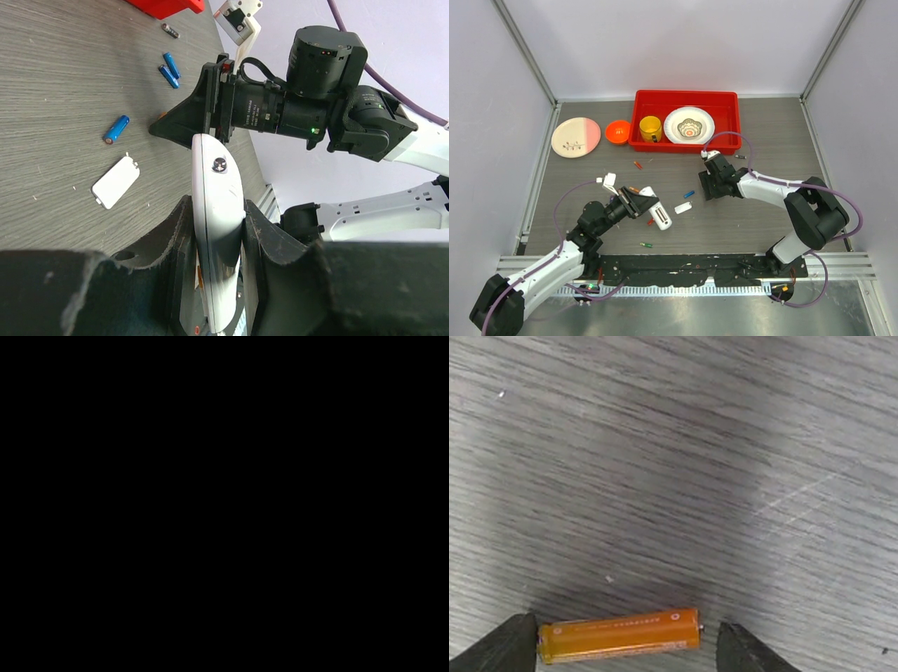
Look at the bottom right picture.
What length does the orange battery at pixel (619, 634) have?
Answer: 0.043 meters
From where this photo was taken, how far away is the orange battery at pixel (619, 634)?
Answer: 0.144 meters
